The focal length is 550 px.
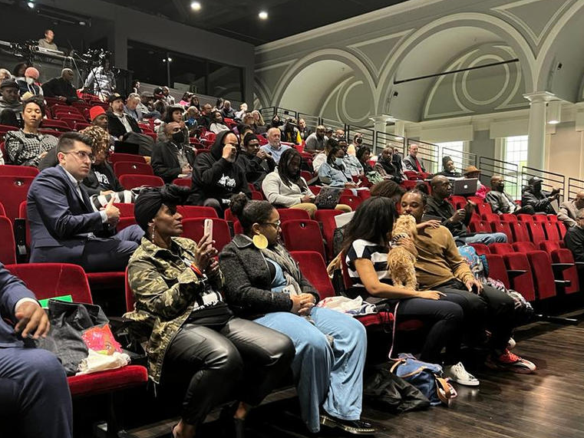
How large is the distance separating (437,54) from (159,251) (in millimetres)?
12108

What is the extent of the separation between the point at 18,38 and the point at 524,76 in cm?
1062

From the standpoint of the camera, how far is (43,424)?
123 centimetres

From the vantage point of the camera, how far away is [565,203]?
24.6ft

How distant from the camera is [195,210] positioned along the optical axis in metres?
3.26

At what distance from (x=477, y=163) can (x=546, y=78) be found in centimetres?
276

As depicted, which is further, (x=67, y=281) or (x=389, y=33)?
(x=389, y=33)

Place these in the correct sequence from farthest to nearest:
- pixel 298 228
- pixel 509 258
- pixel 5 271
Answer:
pixel 509 258, pixel 298 228, pixel 5 271

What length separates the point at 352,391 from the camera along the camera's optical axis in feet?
7.03

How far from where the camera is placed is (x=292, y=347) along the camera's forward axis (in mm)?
1937

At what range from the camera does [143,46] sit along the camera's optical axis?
12990 millimetres

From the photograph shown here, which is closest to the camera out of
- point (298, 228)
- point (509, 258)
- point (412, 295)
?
point (412, 295)

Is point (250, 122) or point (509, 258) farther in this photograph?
point (250, 122)

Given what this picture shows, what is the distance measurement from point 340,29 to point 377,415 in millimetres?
12276

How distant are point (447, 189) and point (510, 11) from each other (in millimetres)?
7587

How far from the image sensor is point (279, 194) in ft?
13.6

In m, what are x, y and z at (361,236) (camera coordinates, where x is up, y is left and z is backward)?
(-0.09, -0.34, -2.73)

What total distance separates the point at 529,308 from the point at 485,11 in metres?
9.20

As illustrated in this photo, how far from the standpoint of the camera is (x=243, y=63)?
14904 mm

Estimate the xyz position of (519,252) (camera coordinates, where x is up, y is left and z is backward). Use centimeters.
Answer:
(-26, -170, -417)

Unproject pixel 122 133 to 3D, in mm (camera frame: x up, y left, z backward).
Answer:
(888, 1772, -5637)

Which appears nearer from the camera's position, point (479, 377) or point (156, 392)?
point (156, 392)

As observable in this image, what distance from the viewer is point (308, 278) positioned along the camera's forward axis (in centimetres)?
279
